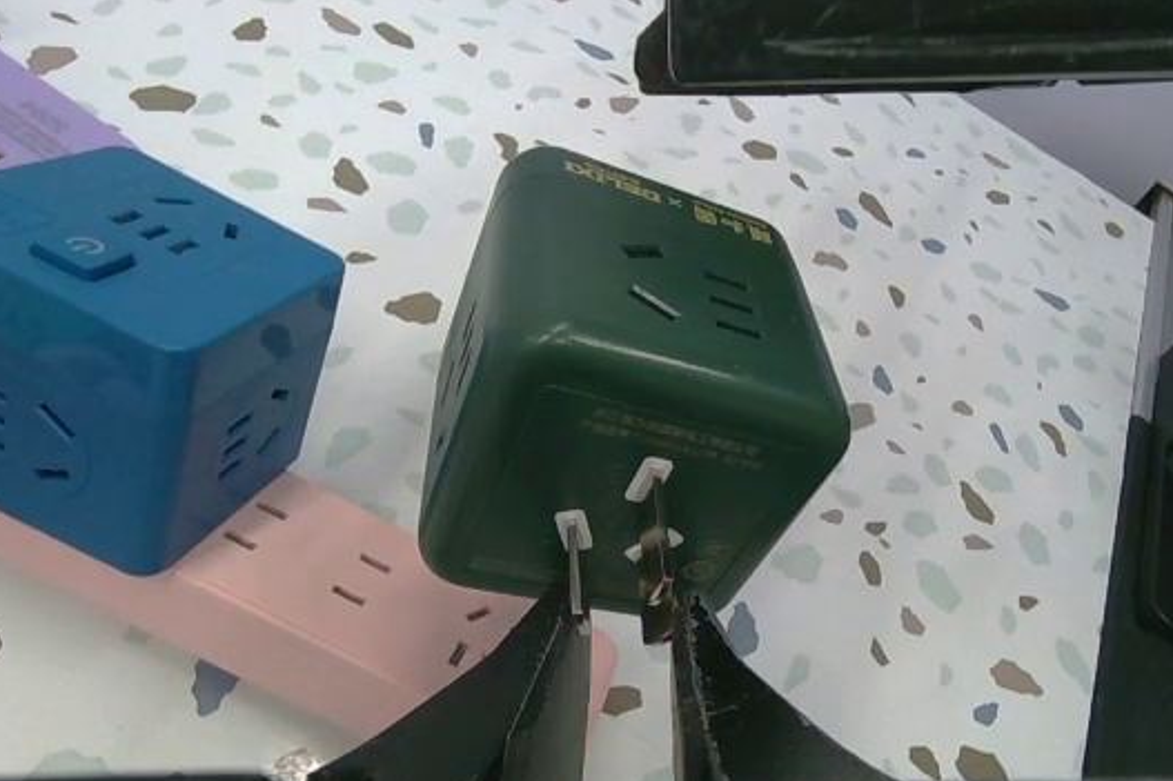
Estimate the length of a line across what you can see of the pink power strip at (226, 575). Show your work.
Real span ≈ 4.4 cm
Edge pixels: (189, 651), (272, 484)
Apparent span = √((272 - 189)² + (651 - 484)²) = 186 px
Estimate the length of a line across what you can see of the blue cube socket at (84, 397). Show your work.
Real span ≈ 8.0 cm
Edge pixels: (22, 521), (193, 181)
Apparent span = √((193 - 22)² + (521 - 181)²) = 381 px
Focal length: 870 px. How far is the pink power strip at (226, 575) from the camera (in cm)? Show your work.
Depth = focal length · real span / apparent span = 870 · 4.4 / 186 = 20.6 cm
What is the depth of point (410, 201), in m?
0.333
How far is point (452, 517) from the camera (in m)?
0.131
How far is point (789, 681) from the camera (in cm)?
26.9
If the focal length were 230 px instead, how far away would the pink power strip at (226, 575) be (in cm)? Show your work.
Depth = focal length · real span / apparent span = 230 · 4.4 / 186 = 5.4 cm
